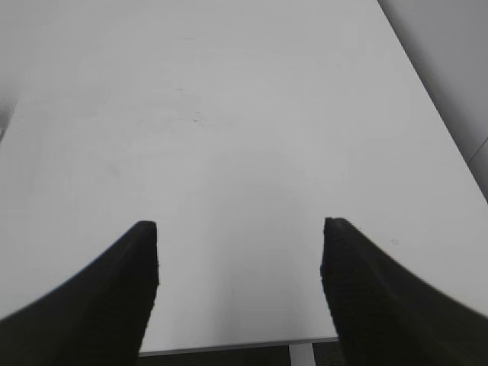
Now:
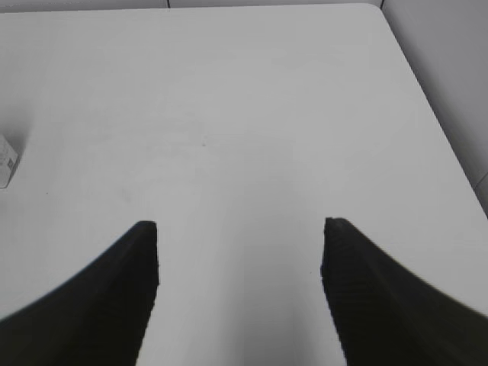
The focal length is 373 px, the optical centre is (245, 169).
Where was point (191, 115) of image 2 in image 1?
[183, 93]
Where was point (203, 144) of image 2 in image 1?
[196, 121]
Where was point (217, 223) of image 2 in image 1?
[210, 197]
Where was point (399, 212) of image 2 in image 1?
[396, 186]
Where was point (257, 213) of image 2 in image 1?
[251, 187]
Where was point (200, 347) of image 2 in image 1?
[192, 318]
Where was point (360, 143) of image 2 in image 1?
[355, 120]
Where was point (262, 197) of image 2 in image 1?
[256, 172]
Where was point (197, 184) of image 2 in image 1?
[189, 160]
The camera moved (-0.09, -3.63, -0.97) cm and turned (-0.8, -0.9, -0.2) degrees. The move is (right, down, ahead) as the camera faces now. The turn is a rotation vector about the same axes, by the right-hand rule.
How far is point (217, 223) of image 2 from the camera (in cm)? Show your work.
Match in image 1: (210, 197)
Lens distortion: small
Corrected for the turn = (210, 197) rotated by (0.8, 0.9, 0.2) degrees = (216, 192)
Disparity in y = 192 - 223 = -31 px
Pixels from centre = 192 - 169 = 23 px
Depth = (focal length · move down - pixels from centre · move ahead) / disparity = (373 · (-3.63) - 23 · (-0.97)) / (-31) = (-1353.99 - (-22.31)) / (-31) = -1331.68 / (-31) = 43.0 cm
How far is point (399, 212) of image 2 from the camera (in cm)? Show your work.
Match in image 1: (396, 186)
Lens distortion: small
Corrected for the turn = (396, 186) rotated by (0.8, 0.9, 0.2) degrees = (403, 181)
Disparity in y = 181 - 212 = -31 px
Pixels from centre = 181 - 169 = 12 px
Depth = (focal length · move down - pixels from centre · move ahead) / disparity = (373 · (-3.63) - 12 · (-0.97)) / (-31) = (-1353.99 - (-11.64)) / (-31) = -1342.35 / (-31) = 43.3 cm
